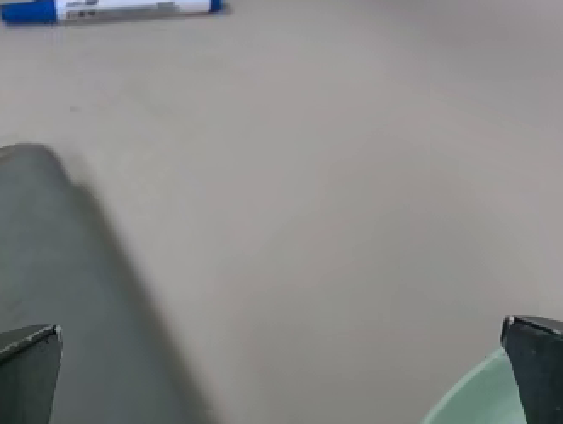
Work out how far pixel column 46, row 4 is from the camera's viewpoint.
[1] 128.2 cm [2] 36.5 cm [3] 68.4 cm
2
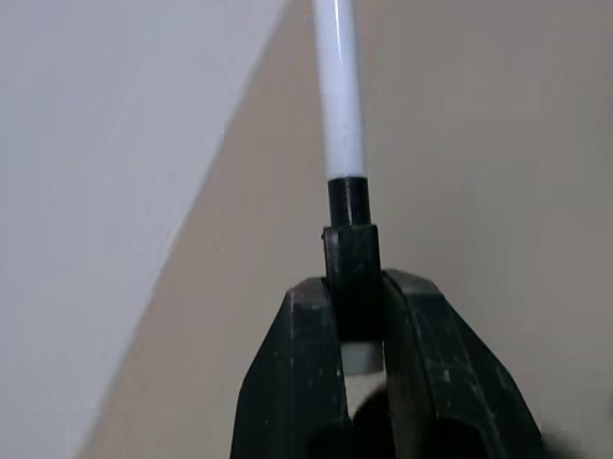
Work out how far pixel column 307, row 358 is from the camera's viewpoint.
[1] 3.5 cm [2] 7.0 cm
2
